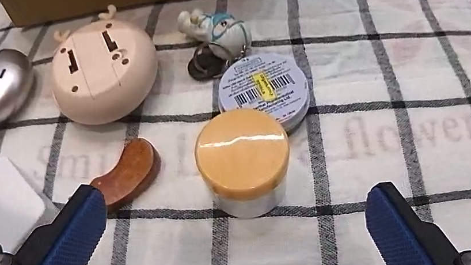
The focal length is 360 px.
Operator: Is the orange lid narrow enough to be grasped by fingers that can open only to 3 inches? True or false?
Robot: true
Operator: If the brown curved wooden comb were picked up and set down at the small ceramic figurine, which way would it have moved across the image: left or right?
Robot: right
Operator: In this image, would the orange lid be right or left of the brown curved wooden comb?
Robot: right
